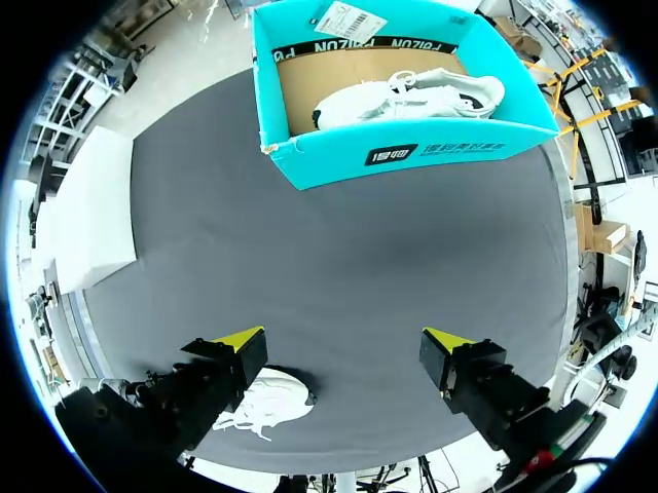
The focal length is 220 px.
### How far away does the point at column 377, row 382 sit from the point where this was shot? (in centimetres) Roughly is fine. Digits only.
33

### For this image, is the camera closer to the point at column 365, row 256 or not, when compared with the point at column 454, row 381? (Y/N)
N.

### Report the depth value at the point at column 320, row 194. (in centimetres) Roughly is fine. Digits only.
31

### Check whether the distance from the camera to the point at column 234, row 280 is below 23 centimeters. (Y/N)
N.

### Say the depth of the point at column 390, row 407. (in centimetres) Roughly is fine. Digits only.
34

